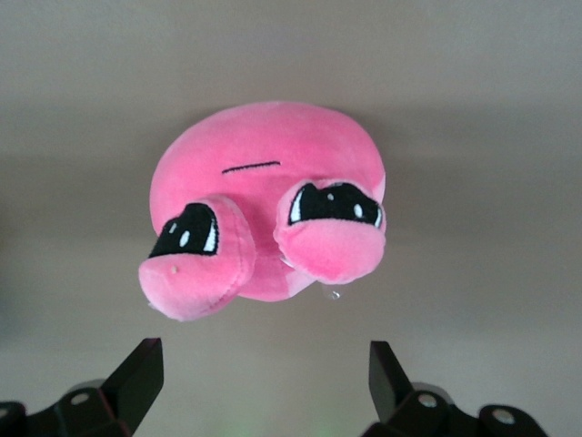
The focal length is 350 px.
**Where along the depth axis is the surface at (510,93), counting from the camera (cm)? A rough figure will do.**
roughly 32 centimetres

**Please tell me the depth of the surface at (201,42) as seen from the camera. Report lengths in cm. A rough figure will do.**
roughly 29 centimetres

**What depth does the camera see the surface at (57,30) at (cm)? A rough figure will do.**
roughly 29 centimetres

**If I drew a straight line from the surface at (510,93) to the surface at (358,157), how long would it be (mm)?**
roughly 185 millimetres

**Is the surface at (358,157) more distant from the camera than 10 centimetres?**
yes

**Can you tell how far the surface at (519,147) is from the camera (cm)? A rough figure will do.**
roughly 34 centimetres

